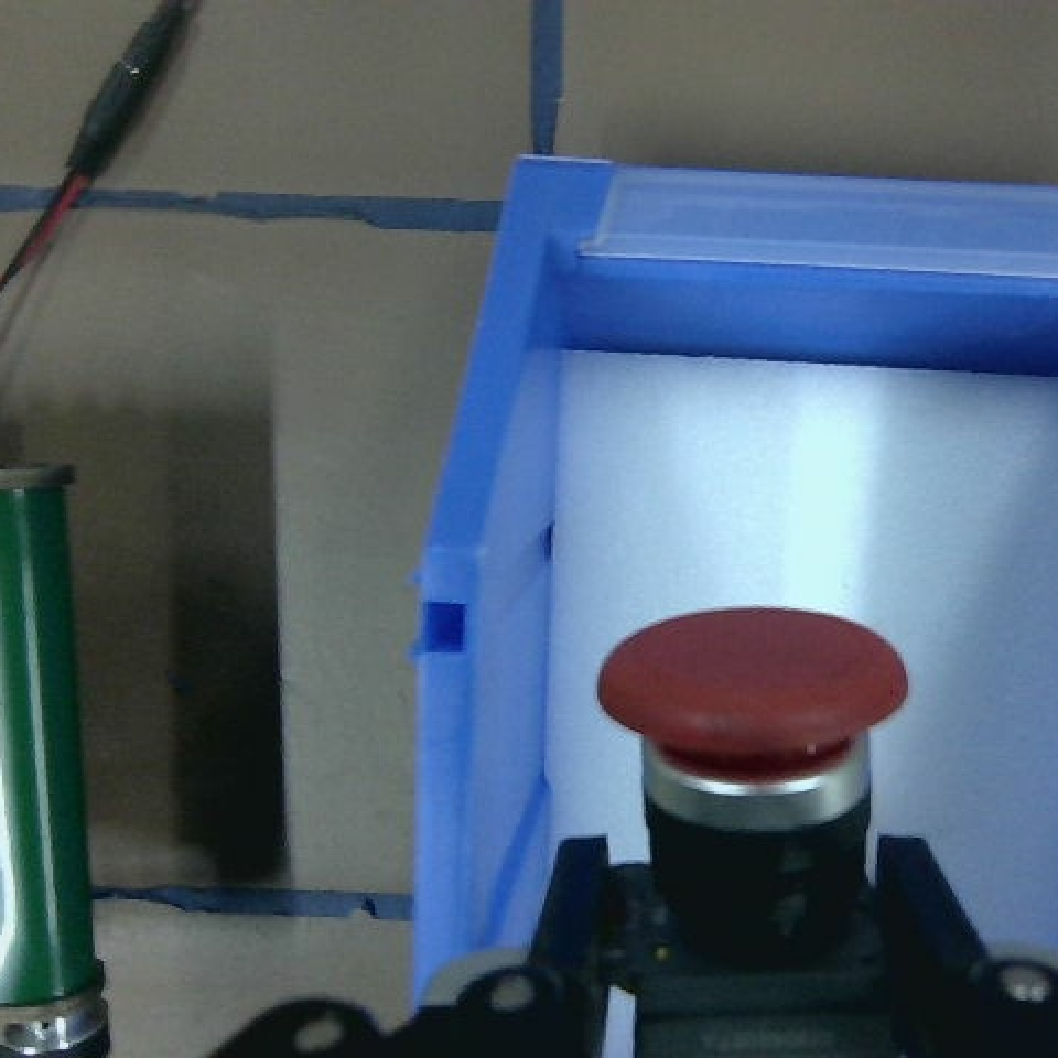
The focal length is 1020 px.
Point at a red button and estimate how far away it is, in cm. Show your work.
Position in the image: (717, 684)
Opposite edges: (600, 684), (907, 684)
Span in pixels = 907 - 600 = 307 px
True span: about 4.2 cm
Distance from the camera = focal length * true span / span in pixels = 1020 * 4.2 / 307 = 14.0 cm
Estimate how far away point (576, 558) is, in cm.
31.0
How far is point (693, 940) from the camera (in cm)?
13.6
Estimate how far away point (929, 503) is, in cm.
30.7
